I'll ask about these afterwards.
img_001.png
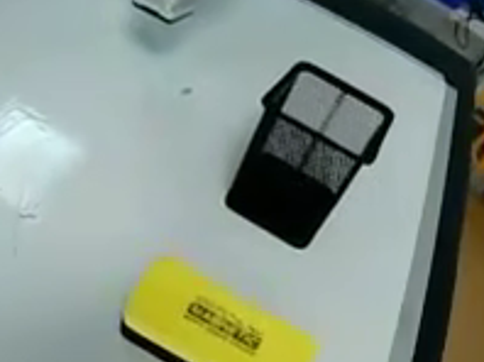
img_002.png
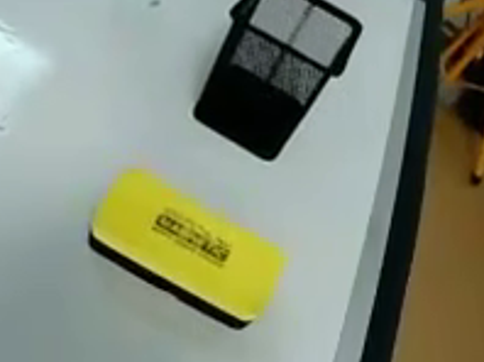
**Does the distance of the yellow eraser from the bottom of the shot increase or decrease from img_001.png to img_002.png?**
increase

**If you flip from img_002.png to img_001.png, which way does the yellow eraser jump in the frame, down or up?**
down

